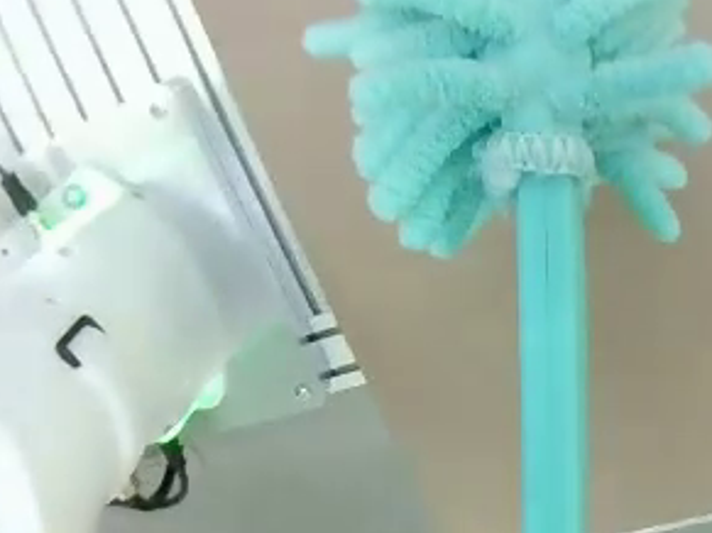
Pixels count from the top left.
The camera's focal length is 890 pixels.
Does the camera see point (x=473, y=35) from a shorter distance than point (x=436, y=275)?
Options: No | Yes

Yes

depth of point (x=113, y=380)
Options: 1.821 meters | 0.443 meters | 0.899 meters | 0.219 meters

0.443 meters

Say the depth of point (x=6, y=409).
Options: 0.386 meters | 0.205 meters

0.386 meters

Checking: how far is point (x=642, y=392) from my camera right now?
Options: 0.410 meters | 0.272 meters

0.410 meters

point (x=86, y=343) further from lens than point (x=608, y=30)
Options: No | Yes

Yes

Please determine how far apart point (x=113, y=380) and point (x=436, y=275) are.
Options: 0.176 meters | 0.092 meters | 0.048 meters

0.176 meters

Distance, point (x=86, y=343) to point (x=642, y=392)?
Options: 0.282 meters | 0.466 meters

0.282 meters

